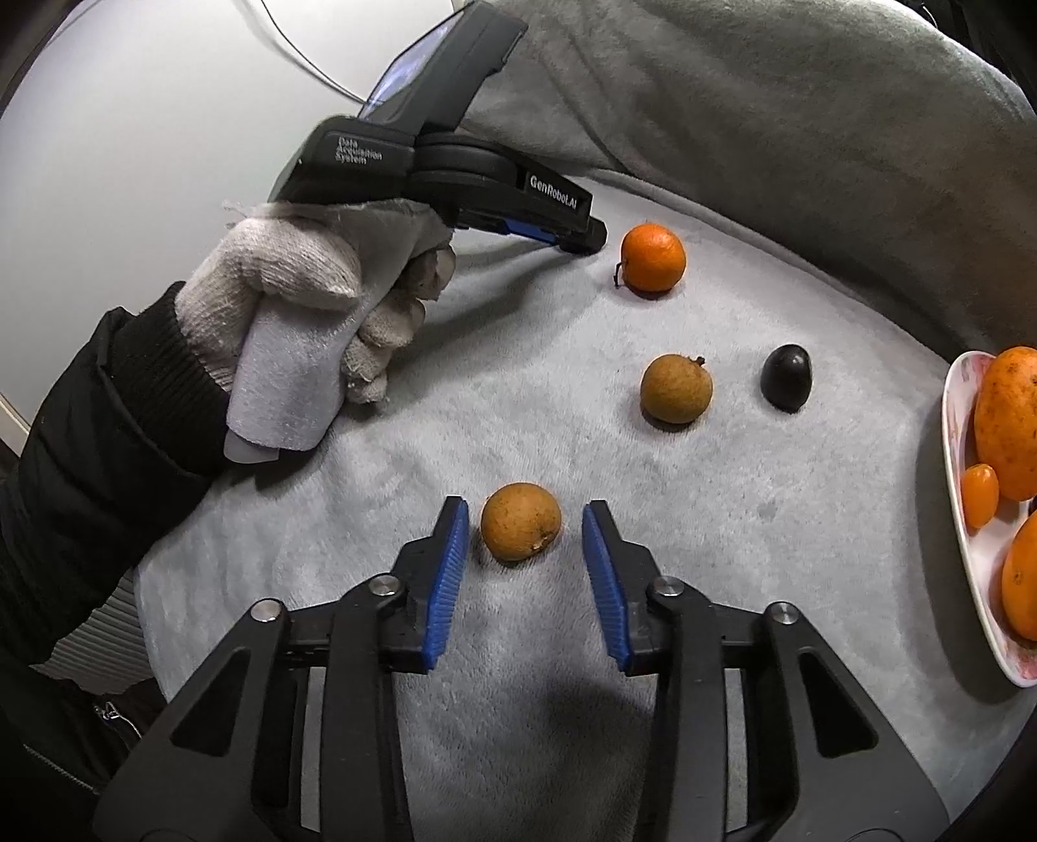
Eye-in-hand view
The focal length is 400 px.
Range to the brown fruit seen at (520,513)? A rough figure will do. about 12 centimeters
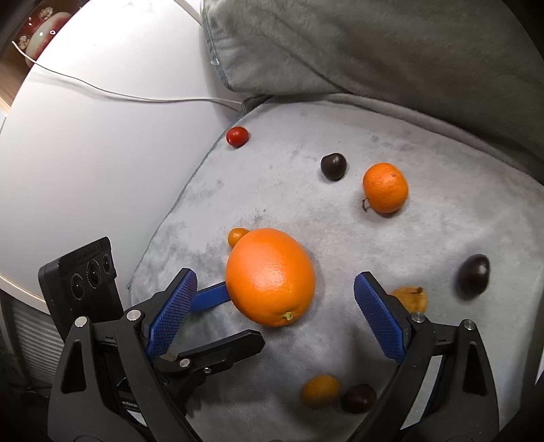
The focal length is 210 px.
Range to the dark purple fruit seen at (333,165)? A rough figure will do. about 17 centimeters
